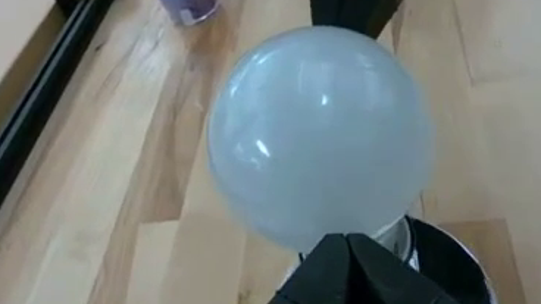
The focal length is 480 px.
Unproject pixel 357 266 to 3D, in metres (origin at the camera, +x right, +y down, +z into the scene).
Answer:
(0.016, 0.021, 0.086)

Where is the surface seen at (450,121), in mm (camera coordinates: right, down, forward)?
(108, -18, 280)

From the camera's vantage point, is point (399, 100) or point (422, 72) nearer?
point (399, 100)

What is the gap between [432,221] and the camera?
0.240m

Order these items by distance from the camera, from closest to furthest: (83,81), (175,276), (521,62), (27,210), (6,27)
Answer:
(175,276) < (521,62) < (27,210) < (83,81) < (6,27)

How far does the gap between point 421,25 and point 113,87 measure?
0.252 meters

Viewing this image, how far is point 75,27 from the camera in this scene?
18.49 inches

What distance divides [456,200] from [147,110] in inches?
9.42

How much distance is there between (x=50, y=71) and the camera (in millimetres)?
425

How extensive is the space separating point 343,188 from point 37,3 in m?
0.548

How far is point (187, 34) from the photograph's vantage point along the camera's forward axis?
1.414 feet

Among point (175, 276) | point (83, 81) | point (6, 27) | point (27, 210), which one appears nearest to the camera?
point (175, 276)

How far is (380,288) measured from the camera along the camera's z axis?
0.074 metres

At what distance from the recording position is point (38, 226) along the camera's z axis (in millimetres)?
324

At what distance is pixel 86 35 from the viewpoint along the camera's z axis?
1.552 ft

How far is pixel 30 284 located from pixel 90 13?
295mm

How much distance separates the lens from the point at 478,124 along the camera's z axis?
272 millimetres

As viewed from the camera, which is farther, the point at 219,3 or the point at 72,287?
the point at 219,3

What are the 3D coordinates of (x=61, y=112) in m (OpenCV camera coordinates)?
(-0.174, -0.033, 0.409)

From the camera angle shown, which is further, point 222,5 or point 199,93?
point 222,5

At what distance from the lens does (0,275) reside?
306 millimetres

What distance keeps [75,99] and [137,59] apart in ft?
0.203

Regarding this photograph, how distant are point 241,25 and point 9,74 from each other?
23.4 centimetres
